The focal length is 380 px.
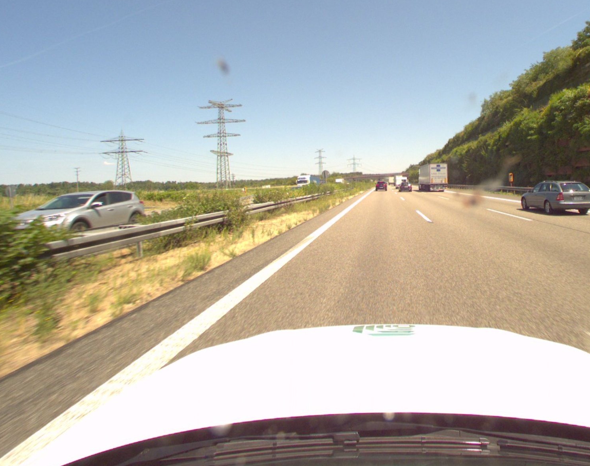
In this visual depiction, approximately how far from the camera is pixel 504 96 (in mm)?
66359

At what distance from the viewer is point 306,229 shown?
13.2 metres

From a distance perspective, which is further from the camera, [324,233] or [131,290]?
[324,233]

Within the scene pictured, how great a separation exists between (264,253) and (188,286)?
2714mm

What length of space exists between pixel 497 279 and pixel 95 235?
649 cm

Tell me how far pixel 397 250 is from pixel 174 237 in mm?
5075

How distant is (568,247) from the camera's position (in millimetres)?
7435

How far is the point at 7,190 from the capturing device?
28.1 metres

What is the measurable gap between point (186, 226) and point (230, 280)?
3.63 meters

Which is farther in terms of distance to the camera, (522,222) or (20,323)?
(522,222)

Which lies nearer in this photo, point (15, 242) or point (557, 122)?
point (15, 242)

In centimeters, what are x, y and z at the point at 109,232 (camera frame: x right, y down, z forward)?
(-352, -9, 868)

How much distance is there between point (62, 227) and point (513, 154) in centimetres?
4634

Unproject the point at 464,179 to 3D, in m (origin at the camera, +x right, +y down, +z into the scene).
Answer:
(32.70, -9.86, 68.81)

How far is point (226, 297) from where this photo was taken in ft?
18.6

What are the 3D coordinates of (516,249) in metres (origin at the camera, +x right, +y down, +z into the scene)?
(4.70, 0.41, 7.54)

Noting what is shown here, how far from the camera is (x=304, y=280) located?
20.8 ft

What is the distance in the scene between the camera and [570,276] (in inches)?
210

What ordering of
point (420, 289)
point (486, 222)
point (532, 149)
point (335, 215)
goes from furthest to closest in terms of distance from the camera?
point (532, 149)
point (335, 215)
point (486, 222)
point (420, 289)

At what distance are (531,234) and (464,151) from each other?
6662 cm

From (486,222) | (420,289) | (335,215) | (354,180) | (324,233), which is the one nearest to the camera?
(420,289)

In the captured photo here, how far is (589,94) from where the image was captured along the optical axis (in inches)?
1004

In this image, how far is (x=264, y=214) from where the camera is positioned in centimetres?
1672
